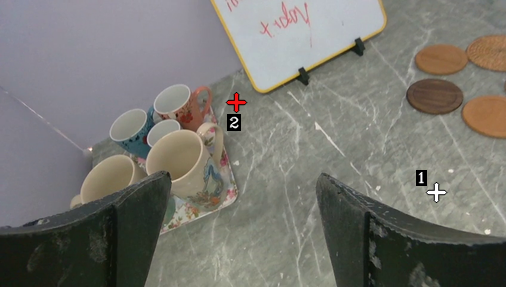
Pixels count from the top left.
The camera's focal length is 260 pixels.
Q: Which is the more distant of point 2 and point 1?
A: point 2
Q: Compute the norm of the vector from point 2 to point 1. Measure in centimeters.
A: 42.8
